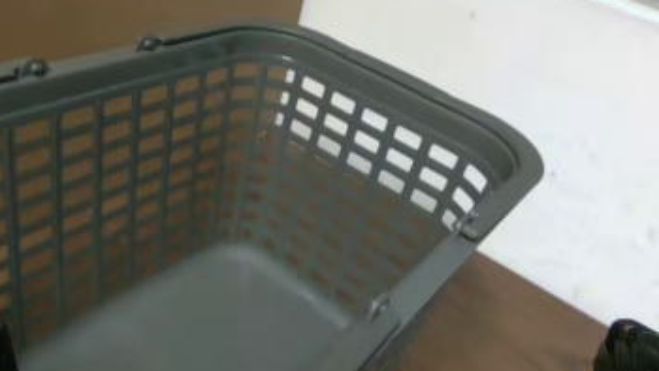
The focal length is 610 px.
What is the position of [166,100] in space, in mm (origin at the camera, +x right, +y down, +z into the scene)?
(-133, -69, 489)

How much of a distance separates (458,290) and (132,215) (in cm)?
40.8

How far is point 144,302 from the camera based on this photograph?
0.580m

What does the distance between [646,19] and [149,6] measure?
51.5cm

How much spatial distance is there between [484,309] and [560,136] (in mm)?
220

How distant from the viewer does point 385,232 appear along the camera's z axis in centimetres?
56.9

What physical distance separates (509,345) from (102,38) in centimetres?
54.1

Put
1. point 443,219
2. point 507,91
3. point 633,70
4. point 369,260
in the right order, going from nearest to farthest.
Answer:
point 443,219 → point 369,260 → point 633,70 → point 507,91

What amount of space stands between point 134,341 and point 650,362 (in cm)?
52.2

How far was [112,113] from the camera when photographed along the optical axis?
0.449m

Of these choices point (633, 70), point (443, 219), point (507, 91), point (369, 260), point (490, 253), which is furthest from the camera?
point (490, 253)

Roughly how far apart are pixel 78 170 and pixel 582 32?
1.763ft

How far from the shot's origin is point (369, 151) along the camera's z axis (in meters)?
0.557

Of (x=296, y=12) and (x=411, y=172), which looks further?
(x=296, y=12)

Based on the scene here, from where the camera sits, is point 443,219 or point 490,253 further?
point 490,253

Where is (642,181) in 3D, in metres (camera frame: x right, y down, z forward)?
(0.345, -0.005, 0.689)

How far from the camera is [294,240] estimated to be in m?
0.641

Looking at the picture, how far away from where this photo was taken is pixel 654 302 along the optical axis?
28.76 inches

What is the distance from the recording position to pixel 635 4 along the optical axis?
2.089 feet

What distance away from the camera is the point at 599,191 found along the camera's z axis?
2.359 feet

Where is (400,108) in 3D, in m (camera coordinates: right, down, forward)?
(0.059, -0.066, 0.521)

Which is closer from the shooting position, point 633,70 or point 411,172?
point 411,172

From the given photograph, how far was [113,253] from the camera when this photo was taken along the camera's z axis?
530 millimetres
